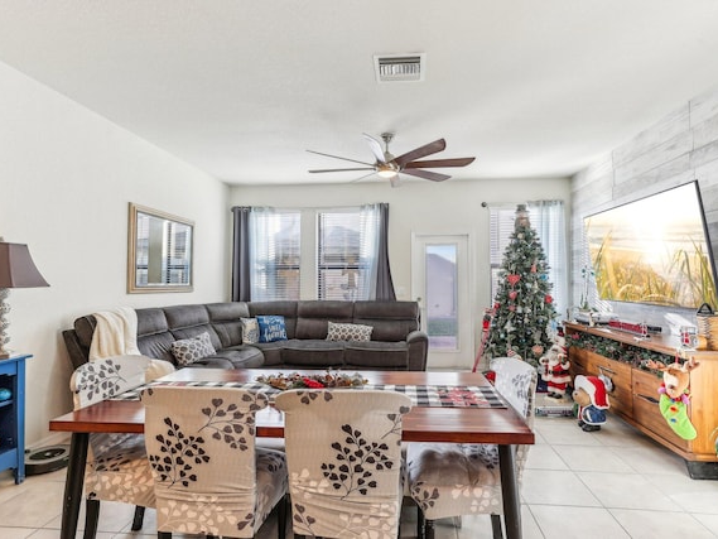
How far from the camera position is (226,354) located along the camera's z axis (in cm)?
443

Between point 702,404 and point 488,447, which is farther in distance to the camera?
point 702,404

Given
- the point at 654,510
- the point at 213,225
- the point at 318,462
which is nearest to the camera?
the point at 318,462

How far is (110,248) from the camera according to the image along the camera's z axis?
12.8 ft

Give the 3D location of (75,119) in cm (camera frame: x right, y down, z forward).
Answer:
(-233, -123, 347)

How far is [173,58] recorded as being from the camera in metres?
2.74

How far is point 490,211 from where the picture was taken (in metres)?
5.92

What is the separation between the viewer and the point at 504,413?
5.92ft

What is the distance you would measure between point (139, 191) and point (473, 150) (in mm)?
3571

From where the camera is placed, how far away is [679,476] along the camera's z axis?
106 inches

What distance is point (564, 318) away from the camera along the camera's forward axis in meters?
5.72

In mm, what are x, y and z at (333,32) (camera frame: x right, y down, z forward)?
(-146, -1390, 2437)

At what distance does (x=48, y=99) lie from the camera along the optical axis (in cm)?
322

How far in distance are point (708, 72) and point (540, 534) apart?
10.5ft

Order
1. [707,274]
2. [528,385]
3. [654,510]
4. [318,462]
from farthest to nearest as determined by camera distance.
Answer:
1. [707,274]
2. [654,510]
3. [528,385]
4. [318,462]

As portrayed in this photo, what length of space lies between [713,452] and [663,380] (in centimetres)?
49

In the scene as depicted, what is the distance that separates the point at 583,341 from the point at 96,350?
4.52 metres

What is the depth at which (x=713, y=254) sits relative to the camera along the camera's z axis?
2996 millimetres

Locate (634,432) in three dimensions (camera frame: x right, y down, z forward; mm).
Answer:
(2387, 1412, 3537)

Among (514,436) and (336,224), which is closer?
(514,436)

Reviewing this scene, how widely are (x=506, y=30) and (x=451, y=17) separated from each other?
14.6 inches

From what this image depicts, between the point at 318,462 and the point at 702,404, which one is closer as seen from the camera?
the point at 318,462

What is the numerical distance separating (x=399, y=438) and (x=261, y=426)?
56 centimetres
